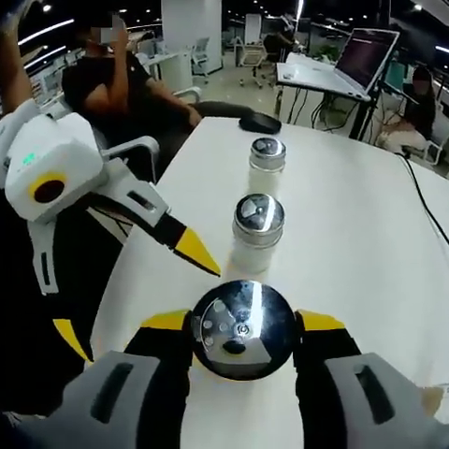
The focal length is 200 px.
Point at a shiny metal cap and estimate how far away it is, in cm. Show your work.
Location: (258, 222)
Endpoints: (254, 245), (263, 193)
Size in the image = sqrt((263 - 254)**2 + (245 - 193)**2) = 53 px
Physical size ~ 4.7 cm
Distance = focal length * physical size / size in the image = 200 * 4.7 / 53 = 17.7 cm
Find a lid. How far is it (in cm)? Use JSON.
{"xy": [243, 327], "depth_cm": 9.1}
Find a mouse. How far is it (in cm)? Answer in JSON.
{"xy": [256, 122], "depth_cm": 40.4}
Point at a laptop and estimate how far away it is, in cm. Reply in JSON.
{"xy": [337, 81], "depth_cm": 43.9}
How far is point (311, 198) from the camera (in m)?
0.301
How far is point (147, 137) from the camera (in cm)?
56.5
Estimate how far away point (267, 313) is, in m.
0.096
